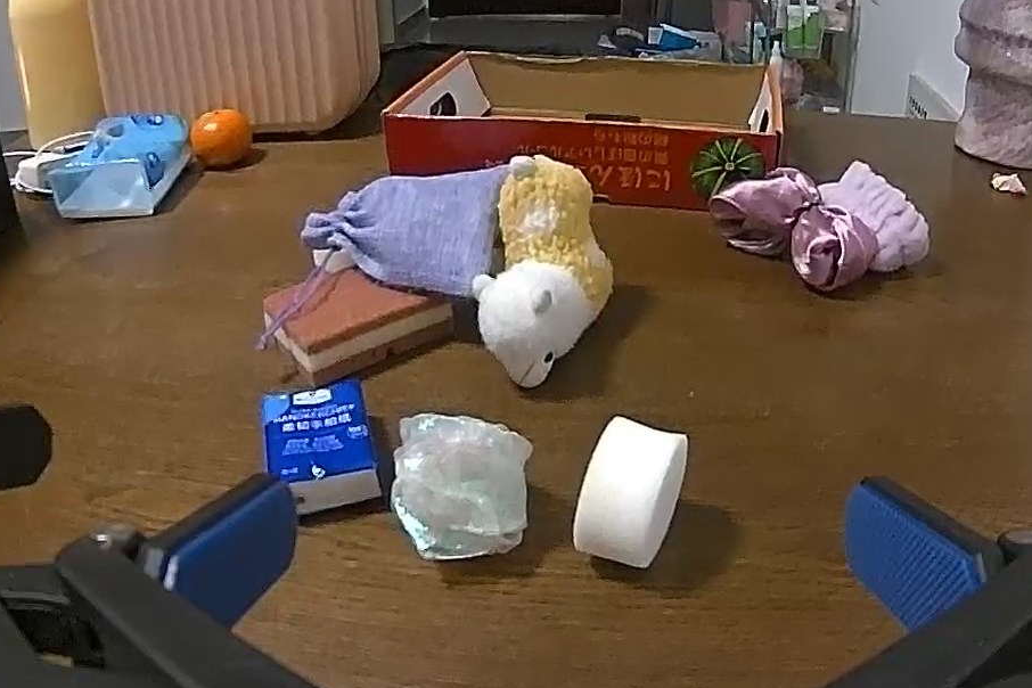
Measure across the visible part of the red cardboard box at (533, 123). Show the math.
Actual span ≈ 33.6 cm
Edges: (384, 112), (782, 142)
Span in pixels = √((782 - 384)² + (142 - 112)²) = 399 px
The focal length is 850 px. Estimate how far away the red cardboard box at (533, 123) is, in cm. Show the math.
Depth = focal length × actual span / span in pixels = 850 × 33.6 / 399 = 71.6 cm
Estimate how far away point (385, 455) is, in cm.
42.5
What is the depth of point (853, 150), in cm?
82.1
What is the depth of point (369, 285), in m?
0.514
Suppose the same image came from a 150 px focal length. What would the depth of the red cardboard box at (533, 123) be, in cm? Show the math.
Depth = focal length × actual span / span in pixels = 150 × 33.6 / 399 = 12.6 cm
